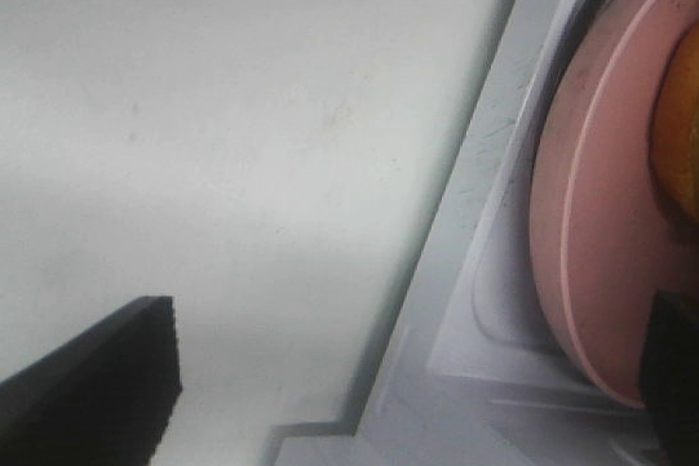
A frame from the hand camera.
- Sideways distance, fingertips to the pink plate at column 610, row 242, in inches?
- It's 3.8 in right.
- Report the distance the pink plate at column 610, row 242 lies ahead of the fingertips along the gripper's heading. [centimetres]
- Roughly 16.9 cm.
